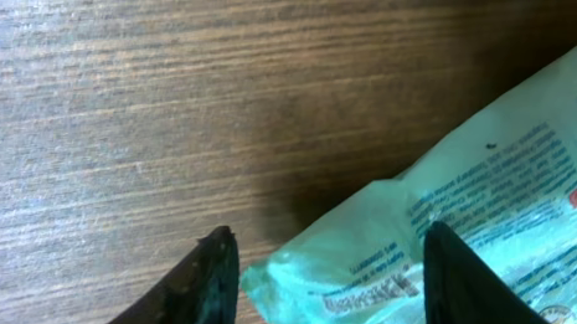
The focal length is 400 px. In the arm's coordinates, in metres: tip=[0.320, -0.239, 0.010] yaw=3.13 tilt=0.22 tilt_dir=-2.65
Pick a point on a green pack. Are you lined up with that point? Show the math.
Green pack: at (563, 180)
Where the gripper would land: (329, 248)
Gap right in the image ~ 0.058 m
Gap up in the image ~ 0.015 m
Image right, in the arm's axes = (cos(yaw), sin(yaw)) = (cos(3.13), sin(3.13)) = (-1.000, 0.012)
Image up, in the arm's axes = (-sin(yaw), cos(yaw)) = (-0.012, -1.000)
Move = gap right * image right + gap up * image up = 0.058 * (-1.000, 0.012) + 0.015 * (-0.012, -1.000) = (-0.058, -0.014) m
Goal = tip + move = (0.320, -0.239) + (-0.058, -0.014) = (0.262, -0.253) m
Distance to move = sqrt((-0.058)**2 + (-0.014)**2) = 0.060 m
Lined up (within 0.02 m)? 0.060 >= 0.02, so no
